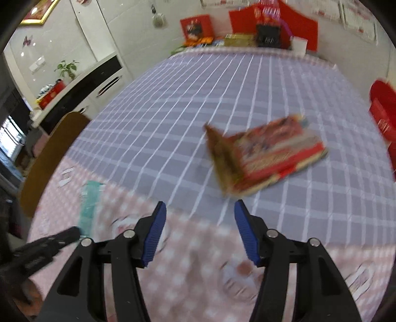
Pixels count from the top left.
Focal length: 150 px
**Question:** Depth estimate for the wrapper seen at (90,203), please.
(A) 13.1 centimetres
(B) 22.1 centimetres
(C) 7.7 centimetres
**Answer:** B

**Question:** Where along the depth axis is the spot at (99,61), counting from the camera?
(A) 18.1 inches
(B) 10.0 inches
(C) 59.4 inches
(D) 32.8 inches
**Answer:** D

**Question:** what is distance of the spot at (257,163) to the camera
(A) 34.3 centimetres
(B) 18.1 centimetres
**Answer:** B

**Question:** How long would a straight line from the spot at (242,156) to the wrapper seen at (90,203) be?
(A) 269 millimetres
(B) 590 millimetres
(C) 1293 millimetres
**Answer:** A

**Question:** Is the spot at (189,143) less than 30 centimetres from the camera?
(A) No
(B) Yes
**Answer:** B

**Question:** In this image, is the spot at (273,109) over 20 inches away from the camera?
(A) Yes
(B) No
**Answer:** B

